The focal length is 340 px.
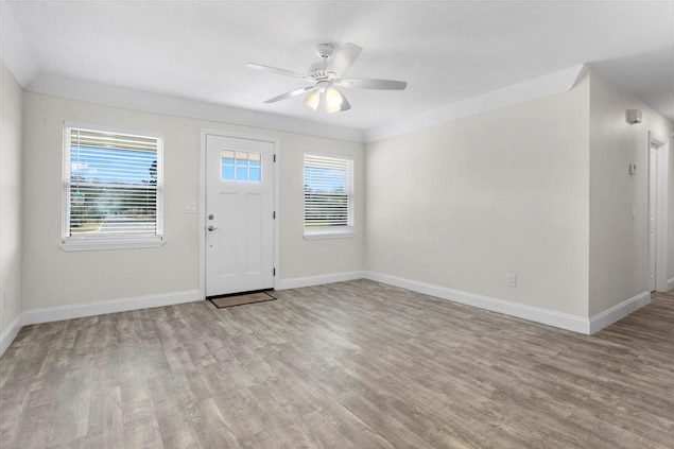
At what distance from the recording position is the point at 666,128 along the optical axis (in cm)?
487

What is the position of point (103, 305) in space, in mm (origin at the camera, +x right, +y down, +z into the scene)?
(-2656, 918, 3808)

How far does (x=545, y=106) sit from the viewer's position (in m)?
3.53

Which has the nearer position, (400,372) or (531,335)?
(400,372)

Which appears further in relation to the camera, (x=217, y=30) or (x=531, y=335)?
(x=531, y=335)

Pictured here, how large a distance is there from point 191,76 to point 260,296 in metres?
2.84

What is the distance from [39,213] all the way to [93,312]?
1190 mm

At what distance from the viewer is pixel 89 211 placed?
377 cm

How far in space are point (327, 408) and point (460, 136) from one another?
3.65 meters

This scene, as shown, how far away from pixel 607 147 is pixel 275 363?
153 inches

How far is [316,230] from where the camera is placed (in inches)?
219

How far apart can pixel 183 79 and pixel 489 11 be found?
9.77ft

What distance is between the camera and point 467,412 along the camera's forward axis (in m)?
1.97

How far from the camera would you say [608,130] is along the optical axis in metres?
3.49

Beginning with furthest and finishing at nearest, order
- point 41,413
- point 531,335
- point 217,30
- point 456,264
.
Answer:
point 456,264 → point 531,335 → point 217,30 → point 41,413

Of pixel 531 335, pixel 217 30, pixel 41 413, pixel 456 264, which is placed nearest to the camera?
pixel 41 413

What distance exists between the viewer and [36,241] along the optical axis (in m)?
3.48

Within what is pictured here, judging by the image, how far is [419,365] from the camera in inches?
101

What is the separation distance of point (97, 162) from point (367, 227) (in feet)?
13.0

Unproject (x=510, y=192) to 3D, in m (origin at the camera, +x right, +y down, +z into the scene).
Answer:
(1.99, -0.36, 3.86)

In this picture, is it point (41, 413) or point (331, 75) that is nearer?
point (41, 413)

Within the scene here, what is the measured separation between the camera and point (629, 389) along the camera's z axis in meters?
2.23

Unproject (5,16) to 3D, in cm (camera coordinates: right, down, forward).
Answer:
(-238, -149, 241)
